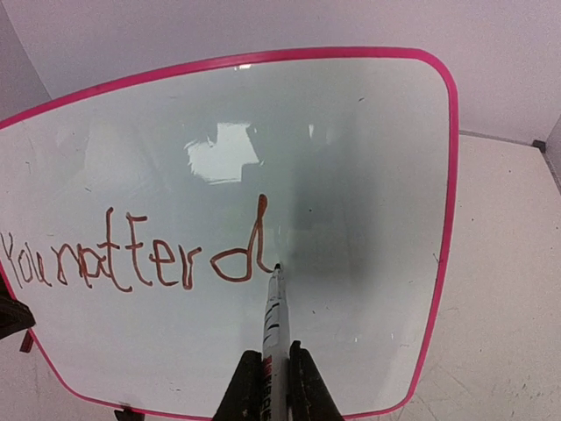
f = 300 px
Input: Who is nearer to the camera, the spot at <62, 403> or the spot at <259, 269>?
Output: the spot at <259, 269>
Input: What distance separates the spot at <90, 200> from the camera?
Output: about 6.4 inches
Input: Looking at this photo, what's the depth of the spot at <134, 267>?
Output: about 6.9 inches
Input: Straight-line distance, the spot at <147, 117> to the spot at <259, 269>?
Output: about 4.1 inches
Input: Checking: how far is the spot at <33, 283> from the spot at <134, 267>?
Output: about 4.4 inches
